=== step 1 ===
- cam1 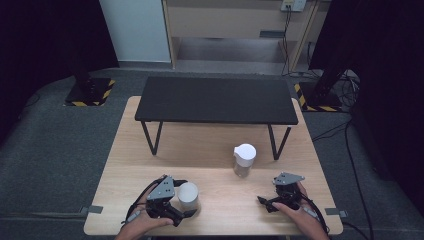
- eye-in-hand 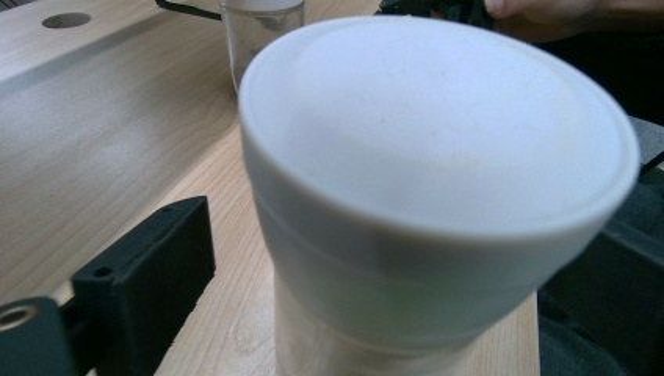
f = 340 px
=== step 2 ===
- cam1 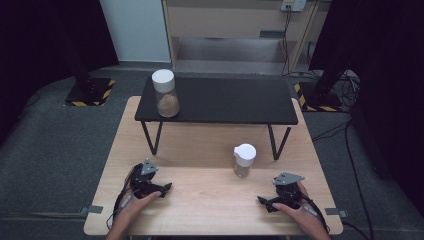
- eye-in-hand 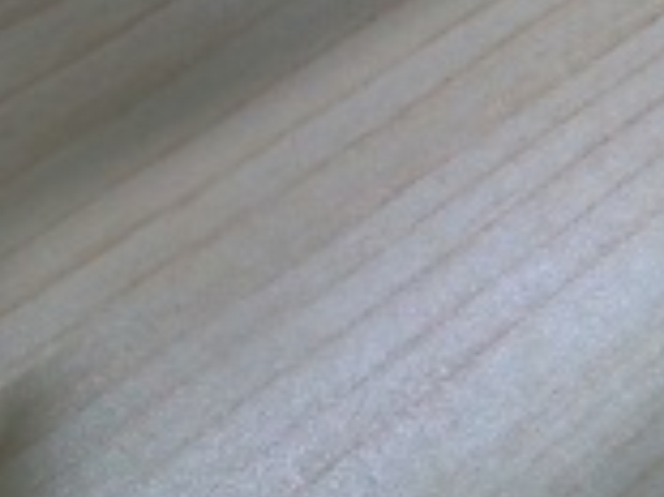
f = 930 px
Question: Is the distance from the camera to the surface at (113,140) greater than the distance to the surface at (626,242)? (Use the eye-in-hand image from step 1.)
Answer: yes

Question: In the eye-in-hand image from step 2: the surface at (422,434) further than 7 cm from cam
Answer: yes

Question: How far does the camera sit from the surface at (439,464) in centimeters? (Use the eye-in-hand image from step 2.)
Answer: approx. 11.8 cm

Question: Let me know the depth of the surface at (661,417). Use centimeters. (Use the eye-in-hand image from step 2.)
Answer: approx. 12.1 cm

